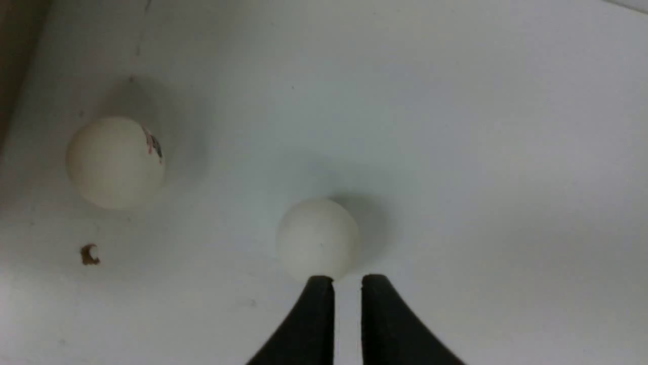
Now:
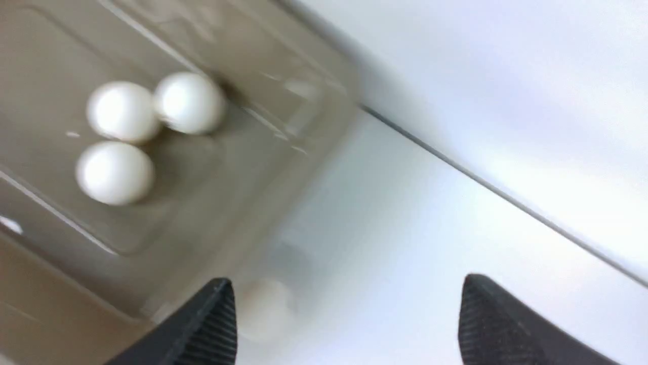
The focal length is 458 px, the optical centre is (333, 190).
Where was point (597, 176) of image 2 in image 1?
out of view
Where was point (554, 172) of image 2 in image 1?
out of view
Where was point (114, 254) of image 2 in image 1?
out of view
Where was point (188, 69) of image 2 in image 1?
out of view
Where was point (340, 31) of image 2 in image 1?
out of view
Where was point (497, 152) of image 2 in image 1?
out of view
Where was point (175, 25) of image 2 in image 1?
out of view
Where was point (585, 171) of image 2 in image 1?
out of view
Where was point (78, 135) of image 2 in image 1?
out of view
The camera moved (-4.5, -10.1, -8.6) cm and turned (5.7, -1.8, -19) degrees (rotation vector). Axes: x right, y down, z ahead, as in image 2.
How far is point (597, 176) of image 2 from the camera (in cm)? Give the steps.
In image 1: out of view, so can't triangulate
Depth ~ 26.6 cm
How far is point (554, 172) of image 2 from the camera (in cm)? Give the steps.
In image 1: out of view, so can't triangulate
Depth ~ 29.1 cm
